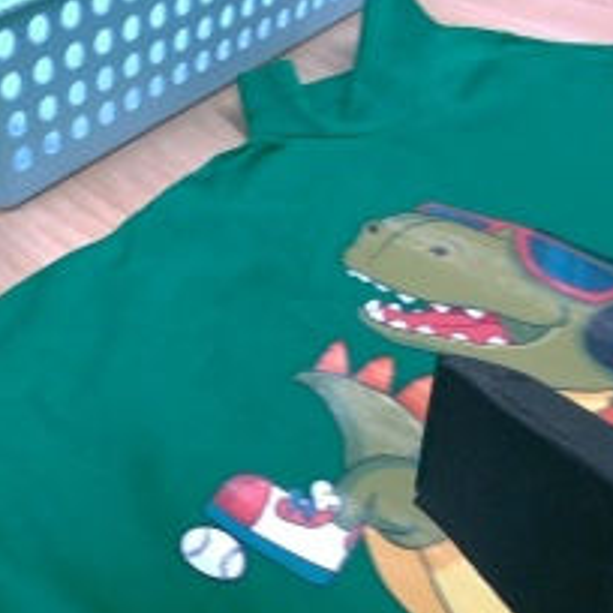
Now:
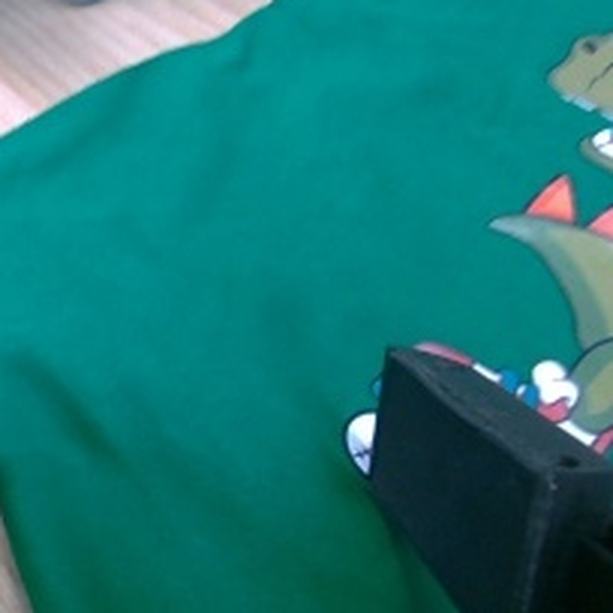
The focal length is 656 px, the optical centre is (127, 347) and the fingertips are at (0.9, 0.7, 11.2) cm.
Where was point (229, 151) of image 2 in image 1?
[112, 334]
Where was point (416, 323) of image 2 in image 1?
[234, 459]
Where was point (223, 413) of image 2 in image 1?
[96, 537]
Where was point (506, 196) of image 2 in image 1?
[302, 356]
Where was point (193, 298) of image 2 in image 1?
[81, 454]
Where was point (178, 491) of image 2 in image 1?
[66, 594]
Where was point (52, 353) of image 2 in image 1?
out of view
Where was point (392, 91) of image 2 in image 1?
[229, 276]
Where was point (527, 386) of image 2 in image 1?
[308, 499]
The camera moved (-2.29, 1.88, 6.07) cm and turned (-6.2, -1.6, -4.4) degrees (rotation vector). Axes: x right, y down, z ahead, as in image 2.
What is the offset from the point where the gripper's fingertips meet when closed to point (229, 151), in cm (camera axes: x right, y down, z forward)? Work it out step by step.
Same point in image 1: (112, 334)
Lens distortion: small
With the camera's turn undone = (112, 334) rotated by (6.2, 1.6, 4.4) degrees = (134, 262)
Disparity in y = 262 − 151 = 111 px
Pixels from centre = 262 − 347 = -85 px
Depth = (focal length × move down − pixels from centre × move ahead) / disparity = (656 × 1.88 − (-85) × 6.07) / 111 = (1233.28 − (-515.95)) / 111 = 1749.23 / 111 = 15.8 cm
Right of the camera = (x − centre x) × depth / focal length = (229 − 127) × 15.8 / 656 = 2.5 cm
Down from the camera = (y − centre y) × depth / focal length = (151 − 347) × 15.8 / 656 = -4.7 cm
Offset = (right, down, depth) − fingertips = (2.5, -4.7, 15.8) − (0.9, 0.7, 11.2) = (1.6, -5.4, 4.6) cm
If I closed now, would that point be between the fingertips? no
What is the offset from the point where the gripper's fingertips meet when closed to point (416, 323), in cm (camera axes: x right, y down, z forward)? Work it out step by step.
Same point in image 1: (234, 459)
Lens distortion: small
With the camera's turn undone = (234, 459) rotated by (6.2, 1.6, 4.4) degrees = (245, 396)
Disparity in x = 245 − 416 = -171 px
Pixels from centre = 245 − 127 = 118 px
Depth = (focal length × move right − pixels from centre × move ahead) / disparity = (656 × (-2.29) − 118 × 6.07) / (-171) = (-1502.24 − 716.26) / (-171) = -2218.5 / (-171) = 13.0 cm
Right of the camera = (x − centre x) × depth / focal length = (416 − 127) × 13.0 / 656 = 5.7 cm
Down from the camera = (y − centre y) × depth / focal length = (323 − 347) × 13.0 / 656 = -0.5 cm
Offset = (right, down, depth) − fingertips = (5.7, -0.5, 13.0) − (0.9, 0.7, 11.2) = (4.8, -1.2, 1.8) cm
If I closed now, would that point be between the fingertips? no
